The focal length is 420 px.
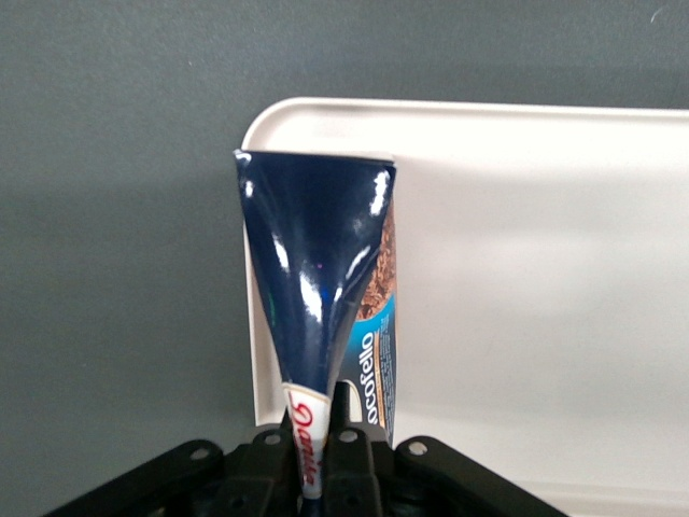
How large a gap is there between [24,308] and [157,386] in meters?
0.10

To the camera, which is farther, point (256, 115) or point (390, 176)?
point (256, 115)

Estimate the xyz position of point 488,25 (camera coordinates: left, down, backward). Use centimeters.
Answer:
(-7.3, -12.3, -21.4)

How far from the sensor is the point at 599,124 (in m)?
0.22

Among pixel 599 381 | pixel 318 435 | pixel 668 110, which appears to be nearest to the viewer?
pixel 318 435

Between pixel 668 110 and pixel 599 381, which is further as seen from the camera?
pixel 599 381

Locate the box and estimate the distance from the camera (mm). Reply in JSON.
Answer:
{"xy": [377, 343], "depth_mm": 169}

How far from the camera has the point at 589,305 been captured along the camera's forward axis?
0.834 feet

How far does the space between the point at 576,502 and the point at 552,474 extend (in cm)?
3.1

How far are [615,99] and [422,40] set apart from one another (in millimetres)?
107

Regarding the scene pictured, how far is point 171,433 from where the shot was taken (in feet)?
0.99

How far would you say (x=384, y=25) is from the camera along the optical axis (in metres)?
0.22

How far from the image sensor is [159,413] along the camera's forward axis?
0.30 m

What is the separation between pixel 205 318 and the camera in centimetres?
27.3

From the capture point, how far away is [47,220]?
0.848 feet

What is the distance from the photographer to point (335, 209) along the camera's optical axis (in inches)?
4.85

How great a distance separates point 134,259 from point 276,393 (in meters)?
0.13

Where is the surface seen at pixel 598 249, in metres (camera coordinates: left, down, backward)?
(-0.147, -0.009, -0.244)
